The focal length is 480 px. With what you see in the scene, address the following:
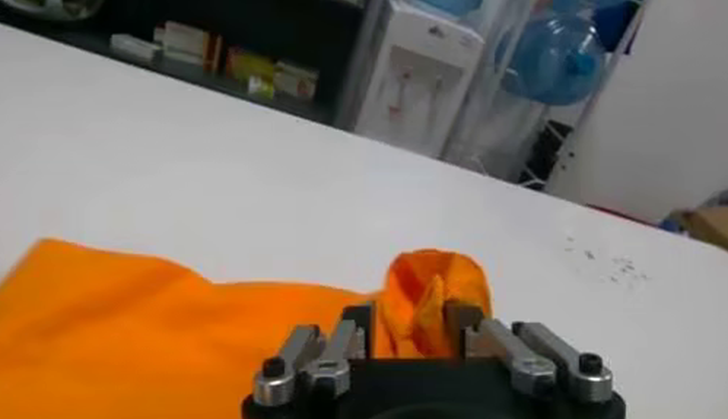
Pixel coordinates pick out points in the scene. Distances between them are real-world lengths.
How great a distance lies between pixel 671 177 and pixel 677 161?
0.254 feet

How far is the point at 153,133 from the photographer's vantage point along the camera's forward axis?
18.45 inches

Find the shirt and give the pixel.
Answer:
[114, 352]

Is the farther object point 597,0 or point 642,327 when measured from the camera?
point 597,0

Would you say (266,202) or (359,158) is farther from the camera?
(359,158)

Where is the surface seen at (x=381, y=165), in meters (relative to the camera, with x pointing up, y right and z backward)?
(0.053, 0.022, -0.576)

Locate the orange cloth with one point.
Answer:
[419,305]

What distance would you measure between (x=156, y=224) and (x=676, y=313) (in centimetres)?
50.9

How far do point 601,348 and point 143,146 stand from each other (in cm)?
43.8

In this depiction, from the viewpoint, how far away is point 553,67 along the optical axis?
1.383 m

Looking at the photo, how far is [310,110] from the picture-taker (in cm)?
163.4

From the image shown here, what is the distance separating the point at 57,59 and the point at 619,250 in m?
0.695

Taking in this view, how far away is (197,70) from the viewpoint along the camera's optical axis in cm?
160.5

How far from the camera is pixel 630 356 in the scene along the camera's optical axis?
1.303 ft

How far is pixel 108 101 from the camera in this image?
1.625 ft

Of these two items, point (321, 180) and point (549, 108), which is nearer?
point (321, 180)

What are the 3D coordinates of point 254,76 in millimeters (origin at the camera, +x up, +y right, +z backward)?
(446, -365, -1626)

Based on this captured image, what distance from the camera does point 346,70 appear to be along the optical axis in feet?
5.699

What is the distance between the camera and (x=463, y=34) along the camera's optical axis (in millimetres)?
1372
